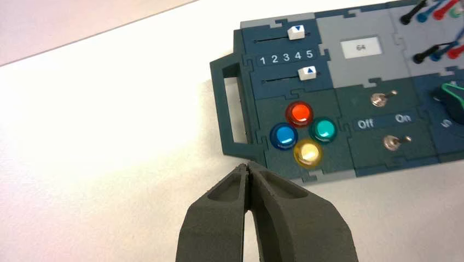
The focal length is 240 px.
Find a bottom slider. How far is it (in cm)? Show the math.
Pixel: (307, 73)
Edge pixels: (298, 75), (316, 71)
Size in pixels = sqrt((316 - 298)**2 + (75 - 71)**2) = 18 px
Actual size ~ 2.1 cm
Depth = focal length * actual size / size in pixels = 240 * 2.1 / 18 = 28.0 cm
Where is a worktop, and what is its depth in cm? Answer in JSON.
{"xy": [109, 164], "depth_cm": 36.0}
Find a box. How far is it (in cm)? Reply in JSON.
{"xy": [328, 136], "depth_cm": 27.0}
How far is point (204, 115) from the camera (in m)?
0.375
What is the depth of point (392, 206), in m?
0.342
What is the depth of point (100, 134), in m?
0.371
